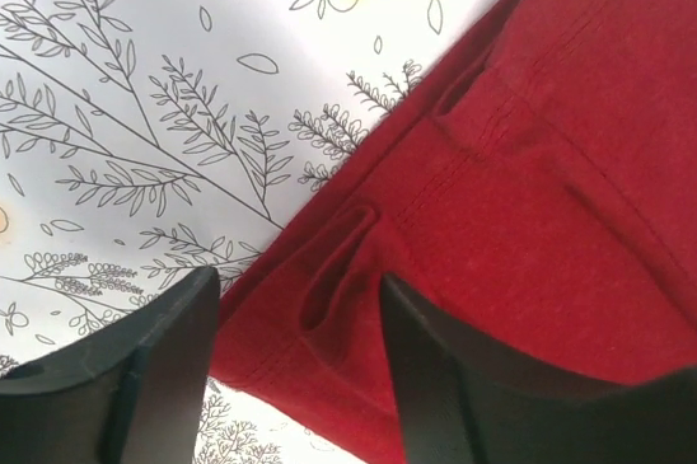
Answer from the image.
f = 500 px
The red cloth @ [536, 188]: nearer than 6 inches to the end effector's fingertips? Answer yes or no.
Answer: Yes
